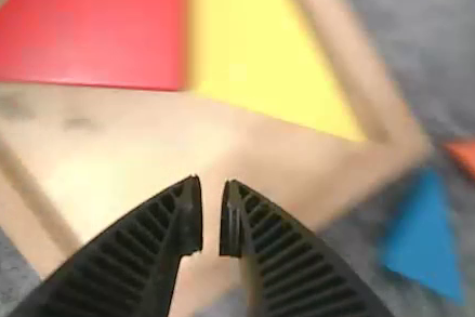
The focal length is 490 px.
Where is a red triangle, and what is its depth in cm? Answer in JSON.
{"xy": [101, 8], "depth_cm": 13.8}
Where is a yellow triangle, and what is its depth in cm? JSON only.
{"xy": [251, 40], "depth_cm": 14.5}
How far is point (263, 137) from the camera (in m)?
0.156
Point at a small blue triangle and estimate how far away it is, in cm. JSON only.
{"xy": [424, 235], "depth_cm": 16.0}
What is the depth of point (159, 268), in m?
0.098
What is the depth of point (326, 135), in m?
0.158
